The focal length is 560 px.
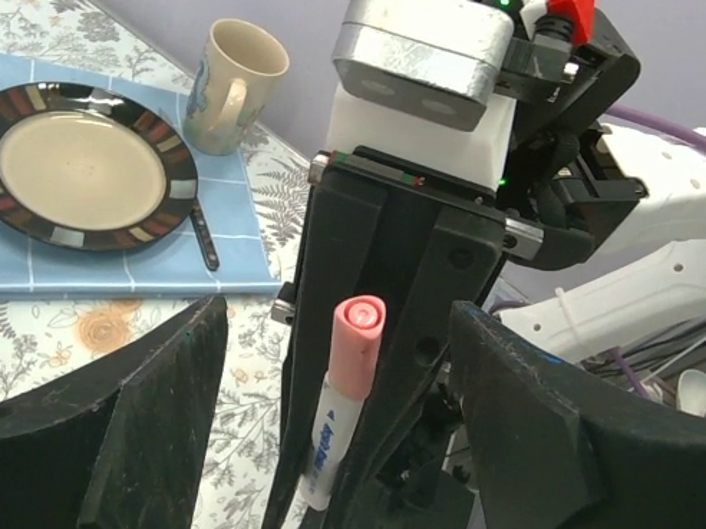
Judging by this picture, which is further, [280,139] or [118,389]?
[280,139]

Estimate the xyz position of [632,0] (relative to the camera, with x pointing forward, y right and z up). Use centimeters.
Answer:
(55.8, 28.2, 26.6)

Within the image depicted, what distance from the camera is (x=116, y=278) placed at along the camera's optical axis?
19.95 inches

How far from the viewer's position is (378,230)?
0.603 ft

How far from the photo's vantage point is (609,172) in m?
0.292

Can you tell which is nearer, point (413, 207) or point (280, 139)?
point (413, 207)

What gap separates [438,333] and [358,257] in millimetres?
35

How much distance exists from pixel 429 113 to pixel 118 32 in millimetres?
708

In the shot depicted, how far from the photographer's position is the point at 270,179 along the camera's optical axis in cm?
71.1

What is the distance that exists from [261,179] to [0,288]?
331 mm

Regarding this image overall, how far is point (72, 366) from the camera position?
18.13 inches

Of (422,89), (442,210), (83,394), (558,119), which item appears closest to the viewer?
(83,394)

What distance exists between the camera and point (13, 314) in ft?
1.507

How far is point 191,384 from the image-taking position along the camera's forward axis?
11.9 cm

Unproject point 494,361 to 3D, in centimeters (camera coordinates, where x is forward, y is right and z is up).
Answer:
(11.0, 2.7, -1.9)

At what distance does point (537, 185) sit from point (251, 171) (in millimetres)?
491

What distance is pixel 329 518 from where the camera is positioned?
0.603ft

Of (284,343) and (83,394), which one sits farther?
(284,343)

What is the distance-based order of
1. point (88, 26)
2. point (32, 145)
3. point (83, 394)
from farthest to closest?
1. point (88, 26)
2. point (32, 145)
3. point (83, 394)

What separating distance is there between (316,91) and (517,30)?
63.3 centimetres

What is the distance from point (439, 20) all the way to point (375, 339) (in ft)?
0.259

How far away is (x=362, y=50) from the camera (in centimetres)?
13.7

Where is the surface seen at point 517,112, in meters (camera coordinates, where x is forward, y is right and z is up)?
(0.224, 0.066, 0.061)
